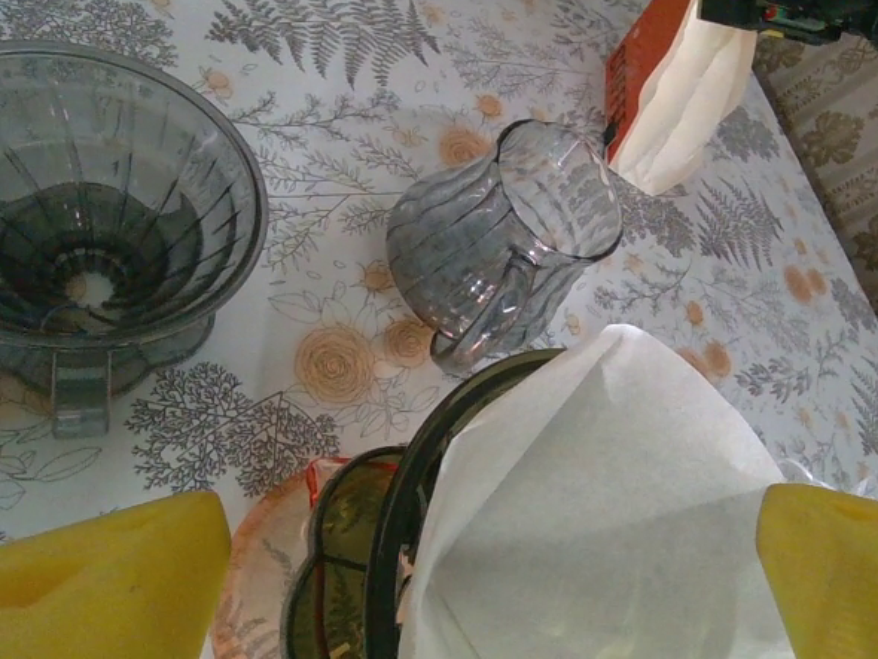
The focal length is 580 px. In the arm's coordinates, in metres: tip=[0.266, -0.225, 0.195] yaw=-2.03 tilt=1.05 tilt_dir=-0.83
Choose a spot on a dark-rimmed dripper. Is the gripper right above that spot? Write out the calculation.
Dark-rimmed dripper: at (409, 497)
Going straight down, the gripper lands at: (321, 556)
Error right in the image: about -0.007 m, ignoring height (the point only appears right of the landing spot because of the viewpoint)
Error up in the image: about 0.005 m
Image right, in the arm's axes = (cos(yaw), sin(yaw)) = (cos(-2.03), sin(-2.03)) = (-0.443, -0.896)
Image up, in the arm's axes = (-sin(yaw), cos(yaw)) = (0.896, -0.443)
Move = error right * image right + error up * image up = -0.007 * (-0.443, -0.896) + 0.005 * (0.896, -0.443) = (0.008, 0.004) m
Goal = tip + move = (0.266, -0.225) + (0.008, 0.004) = (0.274, -0.221) m
Distance to move = sqrt(0.008^2 + 0.004^2) = 0.009 m
Lined up (within 0.02 m)? 0.009 < 0.02, so yes
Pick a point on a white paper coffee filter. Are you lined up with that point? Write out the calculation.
White paper coffee filter: at (610, 497)
Going straight down, the gripper lands at: (321, 556)
Error right in the image: about 0.058 m
Error up in the image: about 0.012 m
Image right, in the arm's axes = (cos(yaw), sin(yaw)) = (cos(-2.03), sin(-2.03)) = (-0.443, -0.896)
Image up, in the arm's axes = (-sin(yaw), cos(yaw)) = (0.896, -0.443)
Move = error right * image right + error up * image up = 0.058 * (-0.443, -0.896) + 0.012 * (0.896, -0.443) = (-0.015, -0.057) m
Goal = tip + move = (0.266, -0.225) + (-0.015, -0.057) = (0.251, -0.282) m
Distance to move = sqrt((-0.015)^2 + (-0.057)^2) = 0.059 m
Lined up (within 0.02 m)? 0.059 >= 0.02, so no
